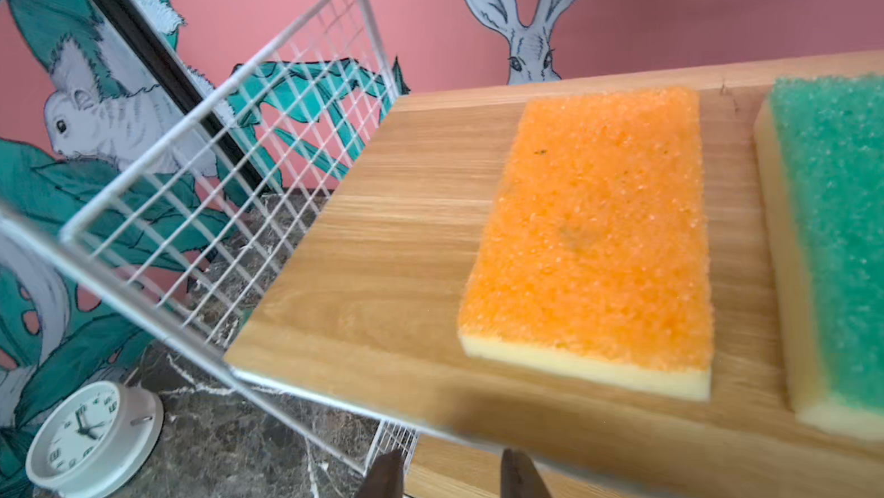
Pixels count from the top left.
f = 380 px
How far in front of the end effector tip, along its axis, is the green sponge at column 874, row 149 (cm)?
5.0 cm

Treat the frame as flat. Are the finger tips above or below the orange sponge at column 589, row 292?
Below

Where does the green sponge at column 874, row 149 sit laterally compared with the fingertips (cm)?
12.4 cm right

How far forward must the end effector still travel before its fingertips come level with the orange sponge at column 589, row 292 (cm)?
2.9 cm

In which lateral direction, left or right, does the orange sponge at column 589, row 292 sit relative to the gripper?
Right

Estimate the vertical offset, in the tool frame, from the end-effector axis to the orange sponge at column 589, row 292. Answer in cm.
3.1 cm up

